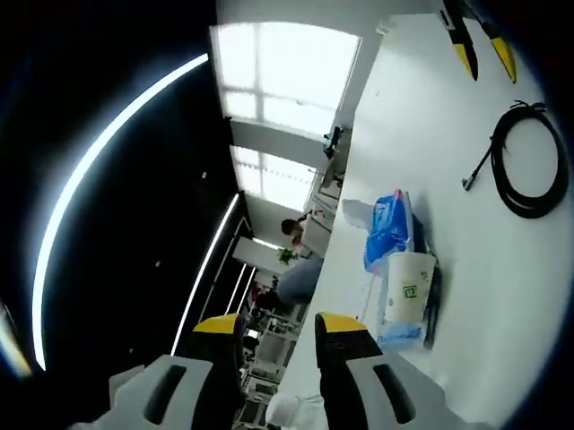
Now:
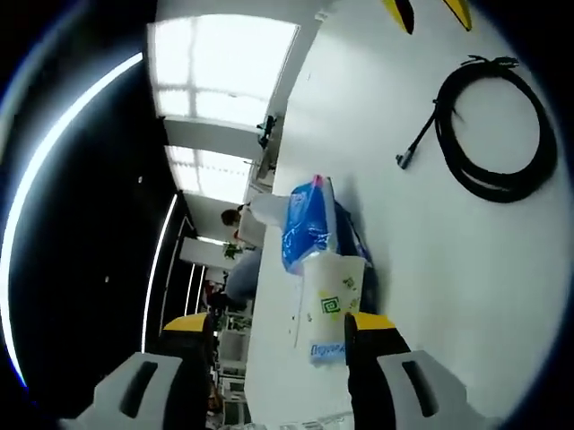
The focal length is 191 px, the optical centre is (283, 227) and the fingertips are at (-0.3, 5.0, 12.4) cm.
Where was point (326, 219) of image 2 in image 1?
[406, 225]
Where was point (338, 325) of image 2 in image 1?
[414, 309]
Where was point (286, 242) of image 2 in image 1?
[370, 242]
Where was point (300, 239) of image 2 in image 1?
[384, 241]
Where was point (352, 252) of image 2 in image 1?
[426, 253]
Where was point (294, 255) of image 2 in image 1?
[376, 255]
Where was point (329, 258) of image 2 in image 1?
[411, 254]
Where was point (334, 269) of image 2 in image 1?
[415, 263]
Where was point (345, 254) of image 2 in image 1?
[423, 253]
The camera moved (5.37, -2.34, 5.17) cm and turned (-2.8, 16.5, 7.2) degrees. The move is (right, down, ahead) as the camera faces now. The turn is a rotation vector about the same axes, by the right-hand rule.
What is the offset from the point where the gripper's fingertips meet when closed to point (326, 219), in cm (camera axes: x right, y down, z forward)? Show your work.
In image 1: (406, 225)
Lens distortion: too large to triangulate
Estimated depth ≈ 23.7 cm
Right of the camera = (x - centre x) · depth / focal length = (326 - 283) · 23.7 / 191 = 5.3 cm
Down from the camera = (y - centre y) · depth / focal length = (219 - 227) · 23.7 / 191 = -1.0 cm
Offset = (right, down, depth) - fingertips = (5.3, -1.0, 23.7) - (-0.3, 5.0, 12.4) = (5.6, -6.0, 11.3) cm
Would the fingertips close on that exact spot? no
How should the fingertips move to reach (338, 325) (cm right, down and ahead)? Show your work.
In image 1: (414, 309)
Lens distortion: significant, but it mostly cancels in the depth
Without the rotation = (414, 309) rotated by (2.8, -16.5, -7.2) degrees = (350, 277)
Disparity in y = 277 - 325 = -48 px
Pixels from centre = 277 - 227 = 50 px
Depth = (focal length · move down - pixels from centre · move ahead) / disparity = (191 · (-2.34) - 50 · 5.17) / (-48) = (-446.94 - 258.5) / (-48) = -705.44 / (-48) = 14.7 cm
Right of the camera ≈ 4.8 cm
Down from the camera ≈ 8.6 cm
Offset = (right, down, depth) - fingertips = (4.8, 8.6, 14.7) - (-0.3, 5.0, 12.4) = (5.1, 3.6, 2.3) cm
Would the fingertips close on that exact spot? no
